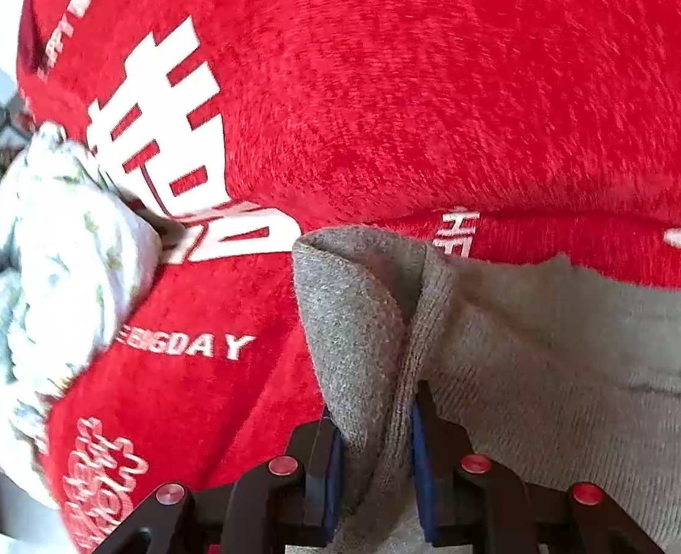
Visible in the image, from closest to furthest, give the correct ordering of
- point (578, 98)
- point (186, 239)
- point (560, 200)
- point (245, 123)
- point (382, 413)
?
point (382, 413), point (578, 98), point (560, 200), point (245, 123), point (186, 239)

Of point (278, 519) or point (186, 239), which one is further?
point (186, 239)

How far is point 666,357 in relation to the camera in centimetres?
13.7

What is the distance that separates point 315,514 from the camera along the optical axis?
6.5 cm

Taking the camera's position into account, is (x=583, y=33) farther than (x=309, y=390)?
No

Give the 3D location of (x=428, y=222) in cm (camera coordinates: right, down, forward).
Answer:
(7.2, -4.5, 30.1)

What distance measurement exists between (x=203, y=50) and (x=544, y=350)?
13.31 inches

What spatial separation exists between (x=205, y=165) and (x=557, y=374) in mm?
347

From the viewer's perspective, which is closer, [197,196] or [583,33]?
[583,33]

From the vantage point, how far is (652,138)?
0.388 feet

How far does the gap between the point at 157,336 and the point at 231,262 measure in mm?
122

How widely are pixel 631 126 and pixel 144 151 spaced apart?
46.4 centimetres

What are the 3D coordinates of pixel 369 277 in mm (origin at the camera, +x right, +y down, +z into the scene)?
(9, 0, 112)

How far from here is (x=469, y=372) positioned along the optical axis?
0.143 meters

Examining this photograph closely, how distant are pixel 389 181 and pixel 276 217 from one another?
0.206 meters

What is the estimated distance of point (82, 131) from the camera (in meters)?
0.461

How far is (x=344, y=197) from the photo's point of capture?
0.262 metres

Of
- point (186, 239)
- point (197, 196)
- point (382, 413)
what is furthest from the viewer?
point (186, 239)

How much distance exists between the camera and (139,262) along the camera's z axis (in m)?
0.433

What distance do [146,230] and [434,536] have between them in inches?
19.16

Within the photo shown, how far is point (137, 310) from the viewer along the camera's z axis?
44.3 centimetres

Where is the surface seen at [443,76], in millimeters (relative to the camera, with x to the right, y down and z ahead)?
(49, -100, 161)

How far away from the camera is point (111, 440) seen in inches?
12.79
